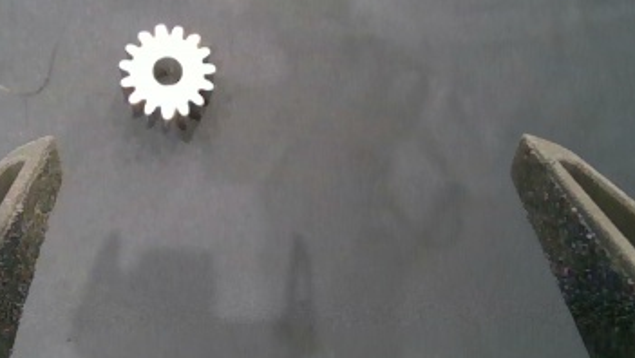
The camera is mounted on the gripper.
> I need to know which is nearer the camera, the surface at (315, 333) or the surface at (20, 179).
a) the surface at (315, 333) b) the surface at (20, 179)
b)
> I need to know which is nearer the camera, the surface at (331, 82) or the surface at (58, 333).
a) the surface at (58, 333) b) the surface at (331, 82)
a)
> Kindly provide the distance between the surface at (357, 190) and the surface at (331, 82).
a) 13.1 centimetres b) 6.5 centimetres c) 26.6 centimetres
b)
